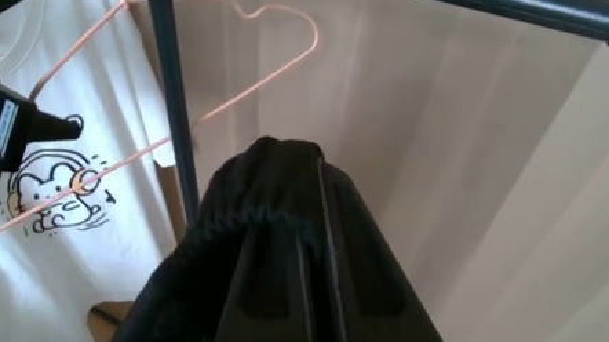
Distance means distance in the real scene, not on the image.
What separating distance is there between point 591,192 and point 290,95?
1.401 feet

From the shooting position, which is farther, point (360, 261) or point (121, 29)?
point (121, 29)

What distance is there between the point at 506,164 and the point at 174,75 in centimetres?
45.8

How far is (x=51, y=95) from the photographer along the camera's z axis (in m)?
0.593

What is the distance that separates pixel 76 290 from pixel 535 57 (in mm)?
847

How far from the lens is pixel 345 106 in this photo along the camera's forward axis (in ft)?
2.208

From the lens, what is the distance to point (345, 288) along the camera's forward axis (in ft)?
0.288

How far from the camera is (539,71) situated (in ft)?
1.710

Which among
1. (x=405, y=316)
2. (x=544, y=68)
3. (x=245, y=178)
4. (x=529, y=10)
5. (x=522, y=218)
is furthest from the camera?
(x=522, y=218)

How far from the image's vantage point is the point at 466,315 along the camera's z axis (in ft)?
3.028

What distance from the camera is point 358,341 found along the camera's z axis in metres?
0.078

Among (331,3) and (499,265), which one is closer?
(331,3)

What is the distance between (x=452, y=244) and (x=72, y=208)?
652 millimetres

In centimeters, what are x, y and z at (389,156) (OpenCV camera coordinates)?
(12.9, -2.1, 70.3)

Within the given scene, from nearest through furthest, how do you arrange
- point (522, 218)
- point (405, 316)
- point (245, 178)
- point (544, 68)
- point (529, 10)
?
point (405, 316)
point (245, 178)
point (529, 10)
point (544, 68)
point (522, 218)

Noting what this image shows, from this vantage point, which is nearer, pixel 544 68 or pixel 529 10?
pixel 529 10

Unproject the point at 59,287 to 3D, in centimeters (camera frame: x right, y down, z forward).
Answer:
(-44.6, 21.2, 77.4)

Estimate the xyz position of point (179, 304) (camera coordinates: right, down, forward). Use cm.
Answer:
(-3.0, 3.2, 10.3)

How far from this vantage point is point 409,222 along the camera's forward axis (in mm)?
796

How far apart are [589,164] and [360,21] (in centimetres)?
33.0

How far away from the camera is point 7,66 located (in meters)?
0.533

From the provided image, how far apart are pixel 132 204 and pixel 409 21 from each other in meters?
0.543

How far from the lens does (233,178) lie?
0.387ft
